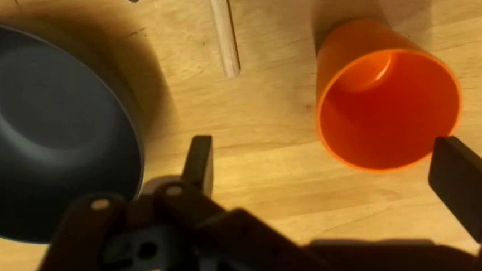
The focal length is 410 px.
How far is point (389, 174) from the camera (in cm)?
35.0
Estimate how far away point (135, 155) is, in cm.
29.5
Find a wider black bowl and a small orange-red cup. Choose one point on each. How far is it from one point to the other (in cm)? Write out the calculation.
Wider black bowl: at (51, 94), depth ≈ 31.8 cm
Small orange-red cup: at (392, 111), depth ≈ 26.8 cm
Offset across the image ≈ 24.7 cm
Depth offset = 31.8 - 26.8 = 5.0 cm
Distance = √(offset across the image² + depth offset²) = √(24.7² + 5.0²) = 25.2 cm
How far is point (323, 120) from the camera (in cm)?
23.8
